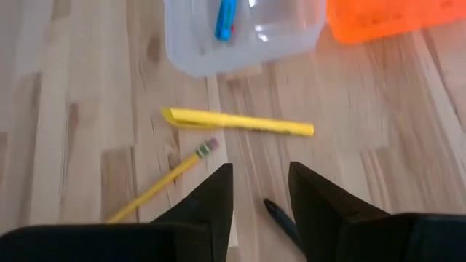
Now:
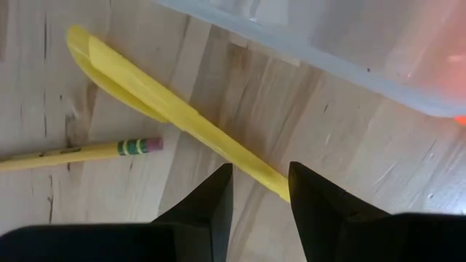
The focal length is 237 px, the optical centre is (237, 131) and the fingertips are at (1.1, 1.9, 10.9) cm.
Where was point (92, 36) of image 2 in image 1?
[170, 107]
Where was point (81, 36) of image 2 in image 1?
[167, 109]
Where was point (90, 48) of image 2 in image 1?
[172, 112]
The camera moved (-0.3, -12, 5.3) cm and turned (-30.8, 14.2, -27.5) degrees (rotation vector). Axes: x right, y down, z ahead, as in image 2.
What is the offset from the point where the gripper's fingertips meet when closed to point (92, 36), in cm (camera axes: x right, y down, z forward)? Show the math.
Match in image 1: (170, 107)
Lens distortion: small
Without the rotation = (170, 107) rotated by (30.8, -14.2, 27.5) degrees = (136, -118)
Shift in y = -118 - 36 = -154 px
Pixels from centre = -118 - 131 = -249 px
Depth = (focal length * move down - pixels from centre * move ahead) / shift = (237 * (-12) - (-249) * 5.3) / (-154) = (-2844 - (-1319.7)) / (-154) = -1524.3 / (-154) = 9.9 cm
Right of the camera = (x - centre x) * depth / focal length = (92 - 237) * 9.9 / 237 = -6.1 cm
Down from the camera = (y - centre y) * depth / focal length = (36 - 131) * 9.9 / 237 = -4.0 cm
Offset = (right, down, depth) - fingertips = (-6.1, -4.0, 9.9) - (1.1, 1.9, 10.9) = (-7.2, -5.9, -1.0) cm
Would the fingertips close on that exact spot? no
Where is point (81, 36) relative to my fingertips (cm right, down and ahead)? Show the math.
Match in image 1: (167, 109)
Lens distortion: small
Without the rotation = (167, 109) rotated by (30.8, -14.2, 27.5) degrees = (131, -117)
Shift in y = -117 - 36 = -153 px
Pixels from centre = -117 - 131 = -248 px
Depth = (focal length * move down - pixels from centre * move ahead) / shift = (237 * (-12) - (-248) * 5.3) / (-153) = (-2844 - (-1314.4)) / (-153) = -1529.6 / (-153) = 10.0 cm
Right of the camera = (x - centre x) * depth / focal length = (81 - 237) * 10.0 / 237 = -6.6 cm
Down from the camera = (y - centre y) * depth / focal length = (36 - 131) * 10.0 / 237 = -4.0 cm
Offset = (right, down, depth) - fingertips = (-6.6, -4.0, 10.0) - (1.1, 1.9, 10.9) = (-7.7, -5.9, -0.9) cm
Would the fingertips close on that exact spot? no
